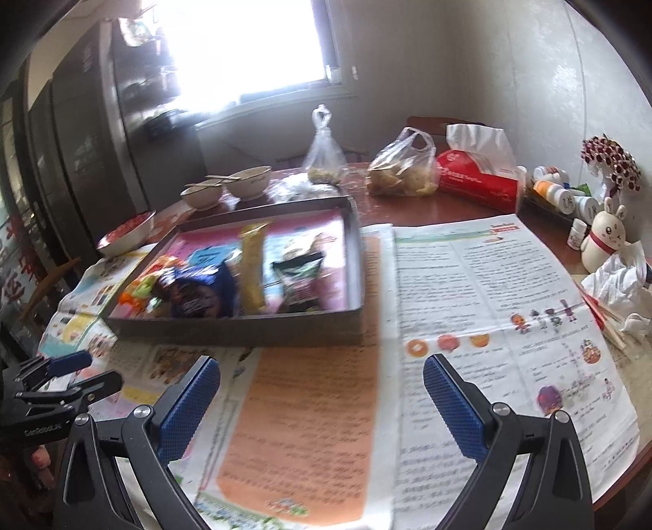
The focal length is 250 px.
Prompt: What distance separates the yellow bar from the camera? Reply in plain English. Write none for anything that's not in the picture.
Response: I'd say 215 mm.

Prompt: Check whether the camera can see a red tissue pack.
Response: yes

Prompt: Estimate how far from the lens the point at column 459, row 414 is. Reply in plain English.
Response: Maybe 71 mm.

